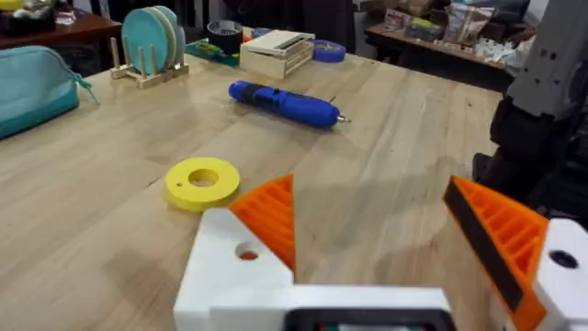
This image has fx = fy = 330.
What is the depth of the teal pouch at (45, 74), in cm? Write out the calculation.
Physical size ≈ 10.8 cm
Opposite edges: (45, 47), (45, 121)
Apparent size = 121 − 47 = 74 px
Distance from the camera = focal length × physical size / apparent size = 330 × 10.8 / 74 = 48.2 cm
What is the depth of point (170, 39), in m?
0.632
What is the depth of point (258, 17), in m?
1.890
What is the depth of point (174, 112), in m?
0.571
